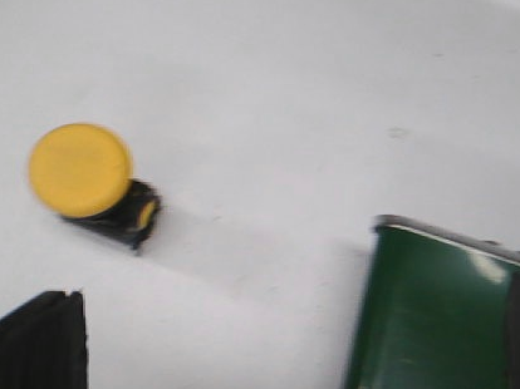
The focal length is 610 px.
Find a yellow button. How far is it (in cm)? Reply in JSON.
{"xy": [81, 163], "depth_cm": 23.4}
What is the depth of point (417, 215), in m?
0.309
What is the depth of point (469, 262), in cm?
23.4
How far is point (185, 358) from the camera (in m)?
0.282
